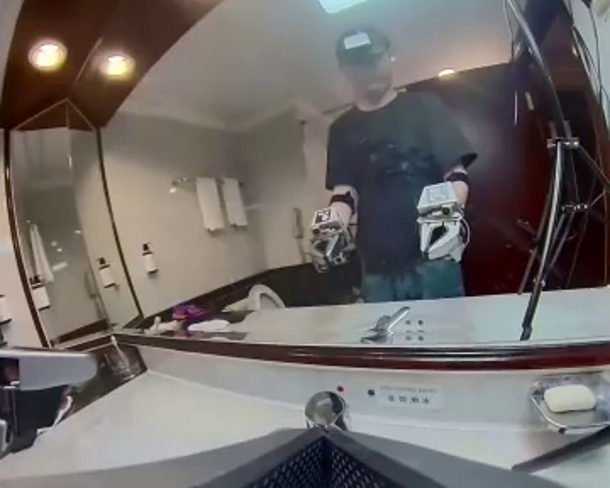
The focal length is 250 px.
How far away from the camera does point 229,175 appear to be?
200.5 cm

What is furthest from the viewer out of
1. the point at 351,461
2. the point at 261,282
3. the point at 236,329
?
the point at 261,282

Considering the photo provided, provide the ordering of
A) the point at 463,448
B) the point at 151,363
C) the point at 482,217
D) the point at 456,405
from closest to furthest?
the point at 463,448, the point at 456,405, the point at 151,363, the point at 482,217

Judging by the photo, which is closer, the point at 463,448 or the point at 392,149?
the point at 463,448

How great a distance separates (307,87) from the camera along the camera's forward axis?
6.151 ft

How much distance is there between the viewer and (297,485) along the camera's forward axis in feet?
0.23

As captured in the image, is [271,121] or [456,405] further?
[271,121]

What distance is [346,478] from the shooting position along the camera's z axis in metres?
0.07

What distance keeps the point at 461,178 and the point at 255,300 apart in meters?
1.41

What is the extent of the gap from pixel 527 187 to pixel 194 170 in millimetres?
2079

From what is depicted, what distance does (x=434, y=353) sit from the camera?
0.930 feet

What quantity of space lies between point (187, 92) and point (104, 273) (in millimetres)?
1277

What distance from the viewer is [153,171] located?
150.8cm

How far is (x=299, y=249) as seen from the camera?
2050 mm

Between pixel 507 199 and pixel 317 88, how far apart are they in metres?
1.54

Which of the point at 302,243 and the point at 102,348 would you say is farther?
the point at 302,243

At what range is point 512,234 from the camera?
1.20m

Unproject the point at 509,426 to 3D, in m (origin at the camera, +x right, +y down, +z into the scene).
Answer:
(0.276, 0.234, 0.226)

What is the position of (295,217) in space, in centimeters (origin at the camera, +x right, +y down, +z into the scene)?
(-7.3, -20.6, 202.6)

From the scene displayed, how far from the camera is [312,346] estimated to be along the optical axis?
0.38m

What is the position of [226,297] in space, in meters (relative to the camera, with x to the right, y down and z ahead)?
(-0.561, 0.364, 1.757)

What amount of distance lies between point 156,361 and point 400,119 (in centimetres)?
109.1

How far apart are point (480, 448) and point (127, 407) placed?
2.510ft
